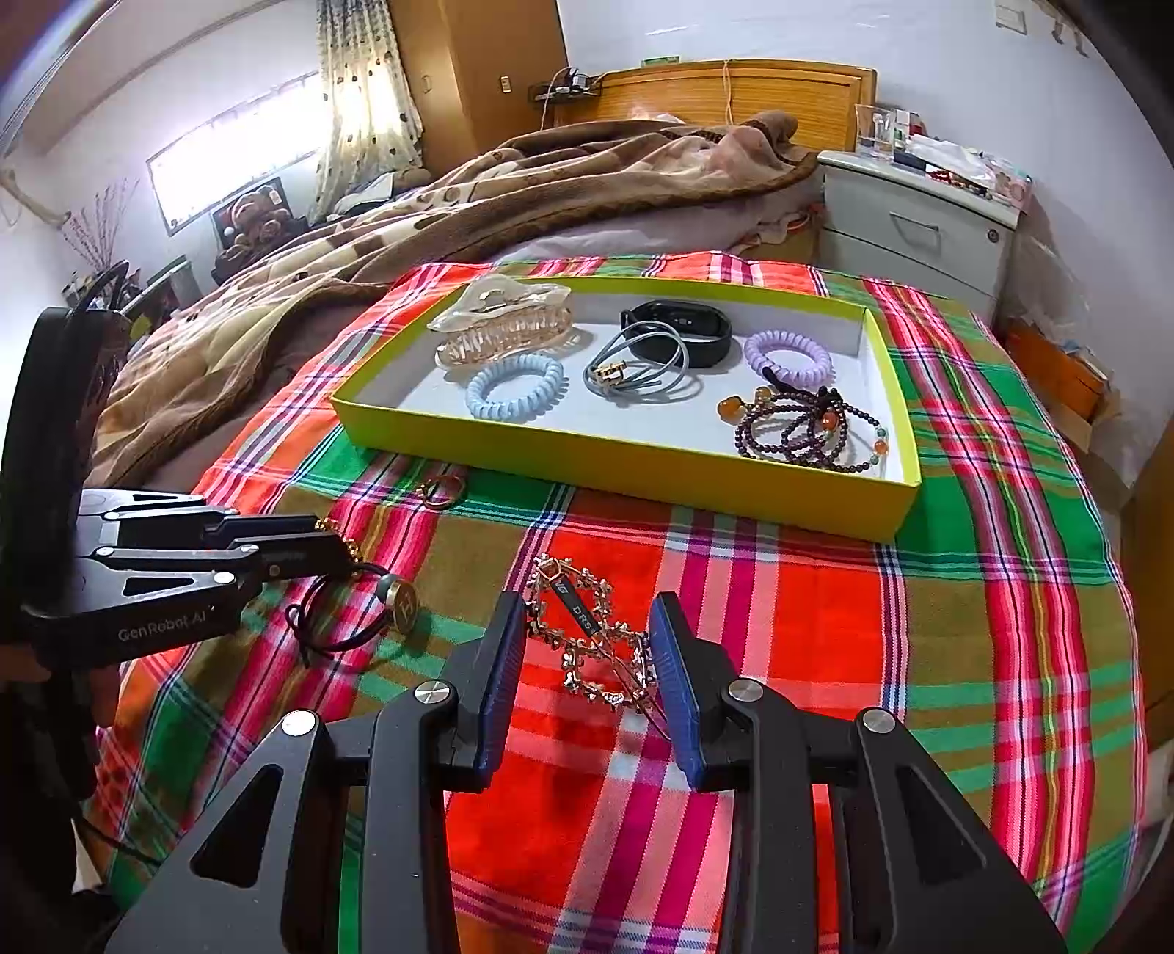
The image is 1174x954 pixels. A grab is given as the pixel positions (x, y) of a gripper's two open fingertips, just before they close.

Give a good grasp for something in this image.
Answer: [[363, 641], [437, 568]]

